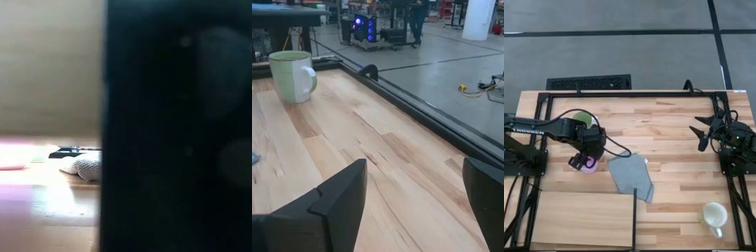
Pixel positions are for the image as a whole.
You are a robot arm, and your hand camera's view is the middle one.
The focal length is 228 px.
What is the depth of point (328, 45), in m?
5.042
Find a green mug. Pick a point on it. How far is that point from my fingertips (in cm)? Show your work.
Where the fingertips would meet: pixel (415, 165), depth ≈ 10.9 cm
Green mug: pixel (294, 75), depth ≈ 48.3 cm
Forward = object depth - fingertip depth = 48.3 - 10.9 = 37.4 cm
Right of the fingertips ≈ -22.2 cm
Down from the fingertips ≈ -12.7 cm
Total distance = √(forward² + right² + down²) = √(37.4² + (-22.2)² + (-12.7)²) = 45.3 cm
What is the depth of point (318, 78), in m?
0.685
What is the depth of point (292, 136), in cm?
41.6
